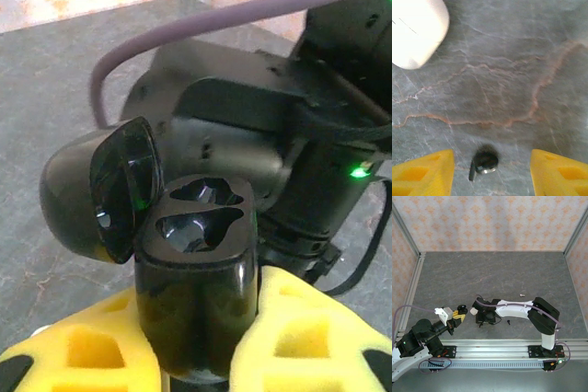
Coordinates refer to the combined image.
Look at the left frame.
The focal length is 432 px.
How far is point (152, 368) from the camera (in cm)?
6.2
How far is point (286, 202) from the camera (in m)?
0.21
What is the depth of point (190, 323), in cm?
6.7
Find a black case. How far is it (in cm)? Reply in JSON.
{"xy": [195, 262], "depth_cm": 6.6}
